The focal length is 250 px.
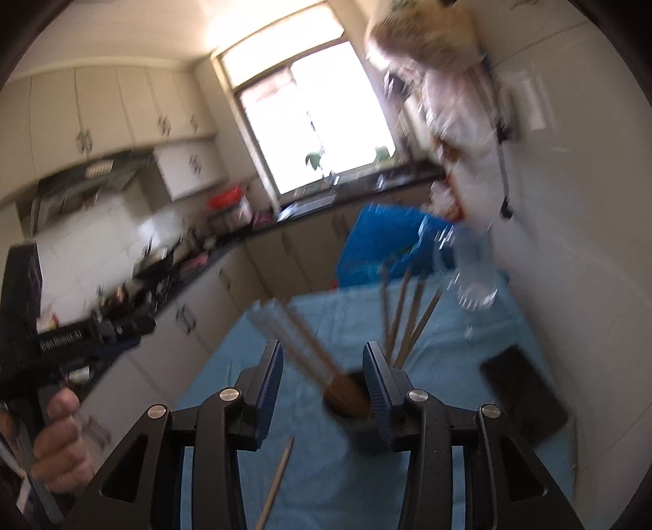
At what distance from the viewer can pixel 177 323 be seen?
1120 millimetres

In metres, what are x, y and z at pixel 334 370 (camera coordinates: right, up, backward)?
(0.015, -0.101, -0.274)

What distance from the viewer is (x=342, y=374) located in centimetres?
27.6

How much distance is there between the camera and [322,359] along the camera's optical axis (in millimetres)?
276

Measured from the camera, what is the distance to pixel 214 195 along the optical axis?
220.3 cm

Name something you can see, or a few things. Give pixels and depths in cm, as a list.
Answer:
- dark holder cup (351,402): 26.6 cm

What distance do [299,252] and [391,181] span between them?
30.60 inches

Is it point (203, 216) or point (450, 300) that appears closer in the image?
point (450, 300)

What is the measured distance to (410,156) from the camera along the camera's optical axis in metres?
1.57

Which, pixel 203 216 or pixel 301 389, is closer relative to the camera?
pixel 301 389

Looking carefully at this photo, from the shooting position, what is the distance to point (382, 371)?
0.09 m

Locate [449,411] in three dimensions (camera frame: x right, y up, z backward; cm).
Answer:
(4.3, -4.3, -6.8)

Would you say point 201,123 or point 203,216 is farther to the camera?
point 203,216

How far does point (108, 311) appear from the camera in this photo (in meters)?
0.89

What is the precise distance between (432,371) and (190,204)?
2272 millimetres

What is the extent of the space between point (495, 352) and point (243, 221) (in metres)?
1.72

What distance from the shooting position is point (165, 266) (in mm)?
1285

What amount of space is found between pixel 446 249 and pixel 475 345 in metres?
0.36
